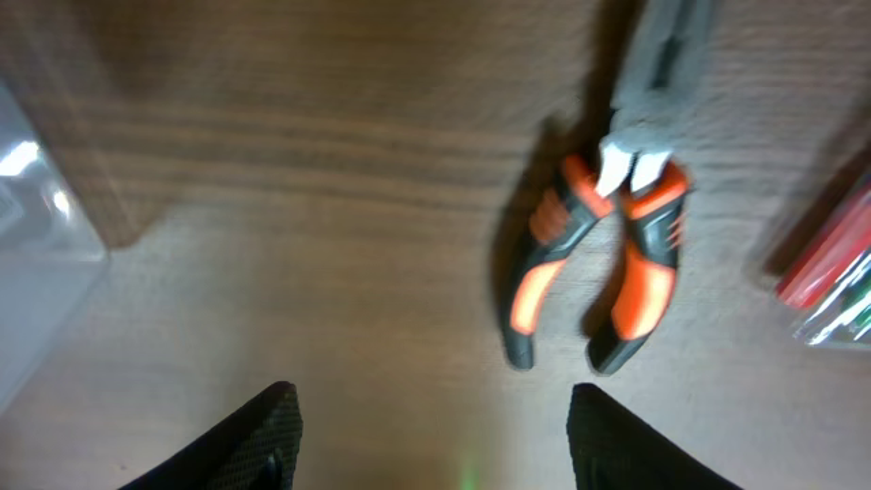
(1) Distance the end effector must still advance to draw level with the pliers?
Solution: 4.3 centimetres
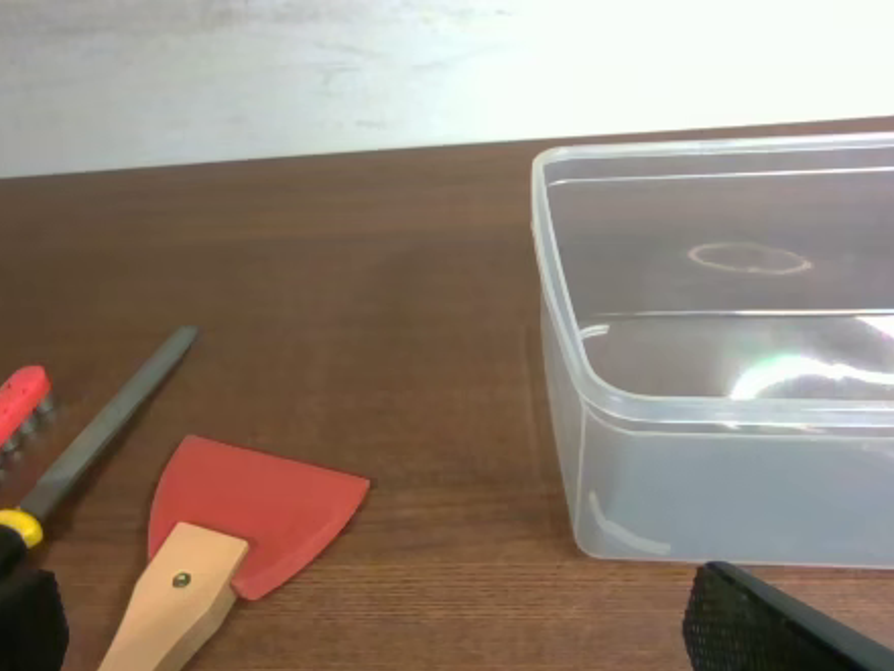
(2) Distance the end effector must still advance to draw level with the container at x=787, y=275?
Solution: 27.1 centimetres
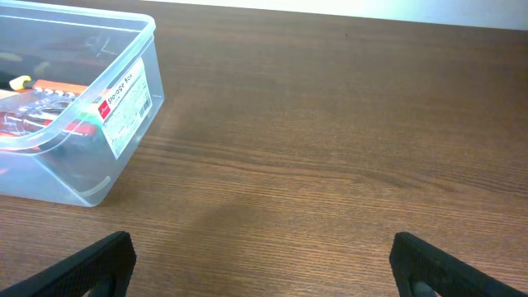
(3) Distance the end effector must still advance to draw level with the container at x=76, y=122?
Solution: 9.9 centimetres
